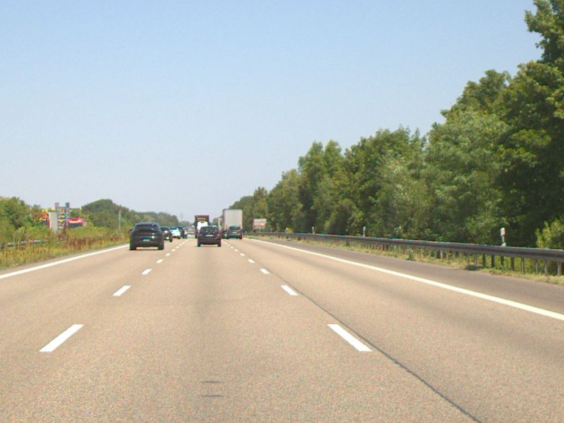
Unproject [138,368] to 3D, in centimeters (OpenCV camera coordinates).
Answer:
(-149, 162, 1999)

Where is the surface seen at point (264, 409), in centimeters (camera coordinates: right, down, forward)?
(-14, 159, 1564)

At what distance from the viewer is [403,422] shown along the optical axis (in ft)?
48.5

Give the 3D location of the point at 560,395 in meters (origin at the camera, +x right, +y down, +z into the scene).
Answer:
(2.48, 1.62, 17.23)

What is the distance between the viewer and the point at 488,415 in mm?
15215

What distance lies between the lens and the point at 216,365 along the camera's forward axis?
66.6ft

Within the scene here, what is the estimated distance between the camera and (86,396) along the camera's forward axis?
16806 millimetres

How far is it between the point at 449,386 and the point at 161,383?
2693mm

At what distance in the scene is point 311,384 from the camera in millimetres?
18178

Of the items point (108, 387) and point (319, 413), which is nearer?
point (319, 413)

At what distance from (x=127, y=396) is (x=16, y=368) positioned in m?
3.57

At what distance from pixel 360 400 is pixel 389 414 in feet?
3.48

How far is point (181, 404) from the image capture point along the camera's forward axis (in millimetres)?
16062

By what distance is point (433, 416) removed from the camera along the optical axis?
595 inches

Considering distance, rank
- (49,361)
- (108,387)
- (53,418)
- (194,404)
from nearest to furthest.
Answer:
(53,418), (194,404), (108,387), (49,361)

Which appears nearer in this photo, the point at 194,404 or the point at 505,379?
the point at 194,404

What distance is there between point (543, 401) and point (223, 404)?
109 inches

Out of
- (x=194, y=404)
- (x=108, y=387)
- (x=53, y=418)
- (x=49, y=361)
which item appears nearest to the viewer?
(x=53, y=418)

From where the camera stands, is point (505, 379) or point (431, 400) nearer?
point (431, 400)

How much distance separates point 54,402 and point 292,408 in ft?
6.63

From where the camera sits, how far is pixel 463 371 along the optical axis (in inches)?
779

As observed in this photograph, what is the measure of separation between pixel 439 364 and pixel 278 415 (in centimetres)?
584

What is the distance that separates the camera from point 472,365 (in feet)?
67.2
